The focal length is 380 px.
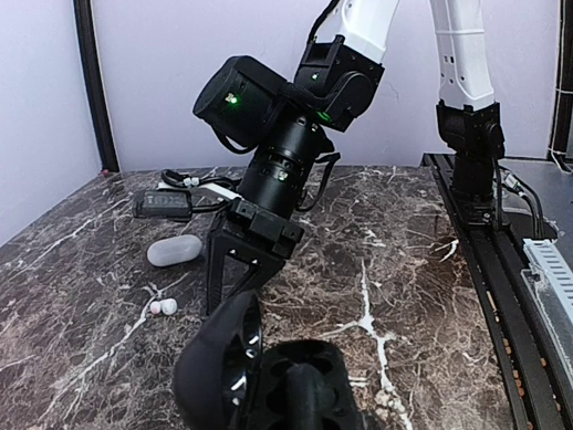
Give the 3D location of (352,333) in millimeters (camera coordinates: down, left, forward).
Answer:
(102, -57, 313)

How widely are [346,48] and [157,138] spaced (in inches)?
24.41

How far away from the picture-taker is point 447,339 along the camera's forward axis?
0.290 metres

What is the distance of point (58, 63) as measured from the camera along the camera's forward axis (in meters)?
0.674

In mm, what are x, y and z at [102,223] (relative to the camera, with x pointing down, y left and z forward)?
(12, 294, 557)

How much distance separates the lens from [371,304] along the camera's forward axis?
1.131 ft

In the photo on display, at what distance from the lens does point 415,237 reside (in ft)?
1.458

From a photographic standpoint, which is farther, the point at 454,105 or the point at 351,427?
the point at 454,105

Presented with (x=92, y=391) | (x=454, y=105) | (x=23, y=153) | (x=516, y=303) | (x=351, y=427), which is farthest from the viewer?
(x=23, y=153)

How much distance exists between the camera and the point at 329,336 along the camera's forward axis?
12.27 inches

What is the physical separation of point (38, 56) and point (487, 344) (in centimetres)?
86.9

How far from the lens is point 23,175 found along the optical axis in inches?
23.93

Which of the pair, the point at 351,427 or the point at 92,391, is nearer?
the point at 351,427

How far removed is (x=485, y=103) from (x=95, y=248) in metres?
0.555

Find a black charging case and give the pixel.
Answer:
(302,404)

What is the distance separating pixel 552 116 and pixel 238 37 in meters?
0.663

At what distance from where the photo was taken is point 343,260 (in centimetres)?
41.5

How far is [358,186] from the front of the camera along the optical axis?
59.8 cm

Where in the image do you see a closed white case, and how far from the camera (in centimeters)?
(176,250), 42.9 centimeters
